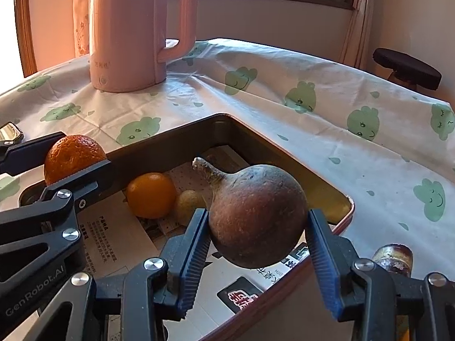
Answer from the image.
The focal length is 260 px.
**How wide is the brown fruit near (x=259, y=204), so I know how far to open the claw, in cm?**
4.1 centimeters

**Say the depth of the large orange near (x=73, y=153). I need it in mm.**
126 millimeters

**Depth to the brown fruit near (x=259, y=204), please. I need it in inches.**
3.8 inches

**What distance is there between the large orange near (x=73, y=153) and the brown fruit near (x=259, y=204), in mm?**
116 millimeters

